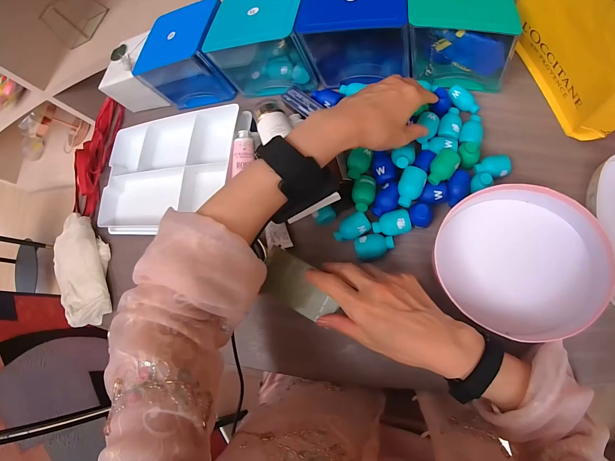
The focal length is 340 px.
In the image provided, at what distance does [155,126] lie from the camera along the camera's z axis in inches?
18.31

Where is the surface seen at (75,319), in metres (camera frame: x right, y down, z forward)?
(-0.377, 0.132, 0.428)

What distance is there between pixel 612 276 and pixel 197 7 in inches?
24.12

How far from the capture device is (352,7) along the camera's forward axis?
0.30 m

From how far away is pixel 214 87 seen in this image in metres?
0.47

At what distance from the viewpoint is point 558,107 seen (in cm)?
31.8

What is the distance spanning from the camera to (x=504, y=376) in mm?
245

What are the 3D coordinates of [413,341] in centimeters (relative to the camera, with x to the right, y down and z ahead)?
(8.4, 9.0, 25.0)

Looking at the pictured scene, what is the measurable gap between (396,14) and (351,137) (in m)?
0.16

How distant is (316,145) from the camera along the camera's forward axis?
0.25 meters

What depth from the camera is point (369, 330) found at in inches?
10.49

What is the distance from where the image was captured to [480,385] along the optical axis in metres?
0.23

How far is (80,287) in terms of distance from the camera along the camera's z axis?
0.45m

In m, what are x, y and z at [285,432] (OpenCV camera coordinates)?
(-0.022, 0.158, 0.228)

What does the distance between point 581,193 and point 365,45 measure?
13.65 inches

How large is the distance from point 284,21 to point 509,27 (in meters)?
0.24

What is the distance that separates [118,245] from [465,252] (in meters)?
0.51
